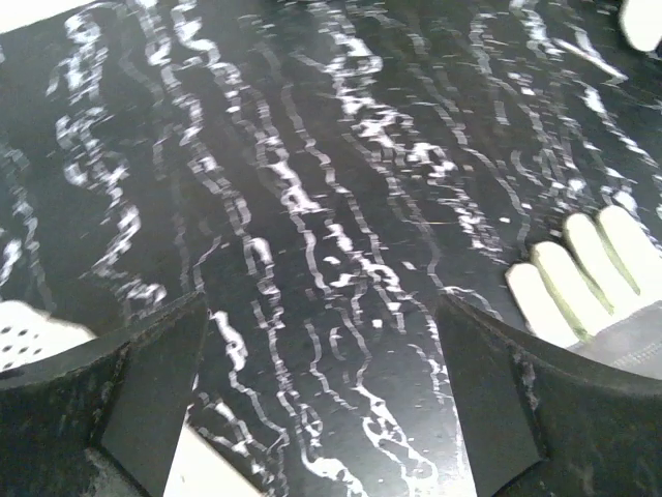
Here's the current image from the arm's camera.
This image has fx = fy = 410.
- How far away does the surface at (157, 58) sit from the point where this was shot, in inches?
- 16.6 in
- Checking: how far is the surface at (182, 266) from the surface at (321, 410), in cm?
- 17.3 cm
